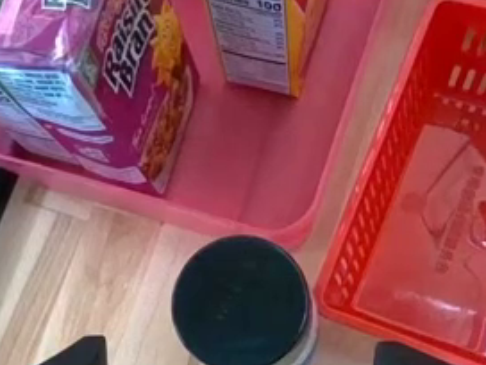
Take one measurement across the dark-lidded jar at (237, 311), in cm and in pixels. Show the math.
Physical span: about 4.5 cm
Edge pixels: (172, 311), (315, 311)
Span in the image = 315 - 172 = 143 px
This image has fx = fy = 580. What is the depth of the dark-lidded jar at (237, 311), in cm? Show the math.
Distance = focal length * physical span / span in the image = 580 * 4.5 / 143 = 18.3 cm
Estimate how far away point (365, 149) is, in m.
0.300
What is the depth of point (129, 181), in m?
0.294
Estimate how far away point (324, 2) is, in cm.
30.2
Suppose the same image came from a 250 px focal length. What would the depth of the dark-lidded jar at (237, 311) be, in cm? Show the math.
Distance = focal length * physical span / span in the image = 250 * 4.5 / 143 = 7.9 cm
